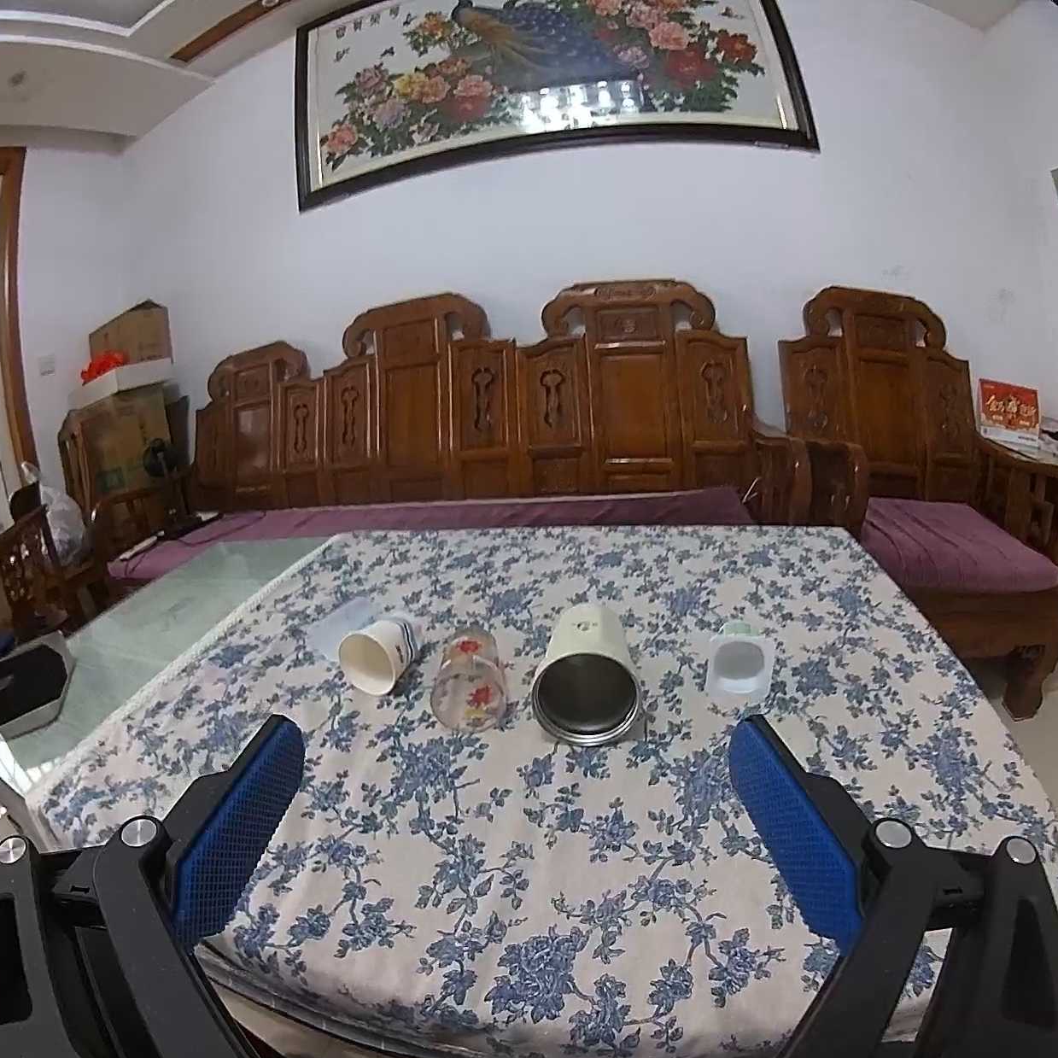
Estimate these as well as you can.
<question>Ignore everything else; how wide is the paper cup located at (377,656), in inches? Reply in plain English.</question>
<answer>The physical width of the paper cup located at (377,656) comes out to 3.4 in.</answer>
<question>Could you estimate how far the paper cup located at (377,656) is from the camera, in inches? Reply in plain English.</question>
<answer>From where the picture was taken, the paper cup located at (377,656) is about 20.5 in away.</answer>
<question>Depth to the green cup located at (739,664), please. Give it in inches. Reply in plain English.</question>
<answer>The distance between the lens and the green cup located at (739,664) is 17.9 in.</answer>
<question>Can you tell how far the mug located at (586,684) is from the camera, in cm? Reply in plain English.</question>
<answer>The mug located at (586,684) has a depth from the camera of 45.6 cm.</answer>
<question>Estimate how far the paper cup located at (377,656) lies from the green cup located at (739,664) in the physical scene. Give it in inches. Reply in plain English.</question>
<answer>The Euclidean distance from the green cup located at (739,664) to the paper cup located at (377,656) measures 14.0 in.</answer>
